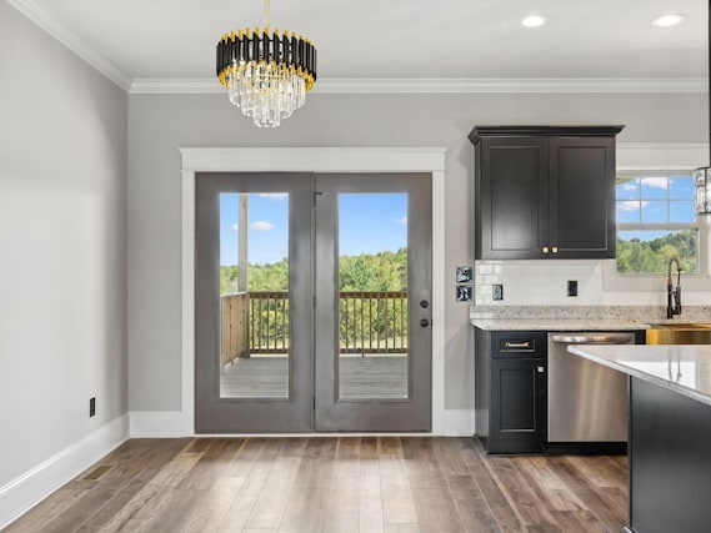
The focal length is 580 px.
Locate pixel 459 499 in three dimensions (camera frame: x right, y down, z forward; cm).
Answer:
(59, 132, 327)

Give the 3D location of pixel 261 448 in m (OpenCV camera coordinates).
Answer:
(-0.69, 1.34, 4.28)

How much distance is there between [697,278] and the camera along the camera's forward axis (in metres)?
4.54

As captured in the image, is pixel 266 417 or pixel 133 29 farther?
pixel 266 417

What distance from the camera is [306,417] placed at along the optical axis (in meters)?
4.59

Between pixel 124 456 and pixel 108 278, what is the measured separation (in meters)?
1.27

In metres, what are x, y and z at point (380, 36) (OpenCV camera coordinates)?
(0.16, -1.48, 3.73)

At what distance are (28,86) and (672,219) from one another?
4620mm

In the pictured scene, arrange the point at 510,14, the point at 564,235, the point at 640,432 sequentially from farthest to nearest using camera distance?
the point at 564,235, the point at 510,14, the point at 640,432

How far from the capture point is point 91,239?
400cm

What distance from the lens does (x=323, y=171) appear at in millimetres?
4578

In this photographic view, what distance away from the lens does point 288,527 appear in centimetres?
294

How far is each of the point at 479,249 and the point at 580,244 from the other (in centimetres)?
74

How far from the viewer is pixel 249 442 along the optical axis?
4.44m

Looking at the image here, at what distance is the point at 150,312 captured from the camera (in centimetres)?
463

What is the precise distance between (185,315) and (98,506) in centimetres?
165

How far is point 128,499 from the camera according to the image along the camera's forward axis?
3342 mm

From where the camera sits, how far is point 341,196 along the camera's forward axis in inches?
181

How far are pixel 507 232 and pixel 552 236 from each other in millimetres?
333

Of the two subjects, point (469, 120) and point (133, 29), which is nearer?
point (133, 29)

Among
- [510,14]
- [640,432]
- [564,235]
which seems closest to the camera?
[640,432]

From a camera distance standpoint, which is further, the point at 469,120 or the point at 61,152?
the point at 469,120

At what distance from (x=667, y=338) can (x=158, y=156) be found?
4.05 metres
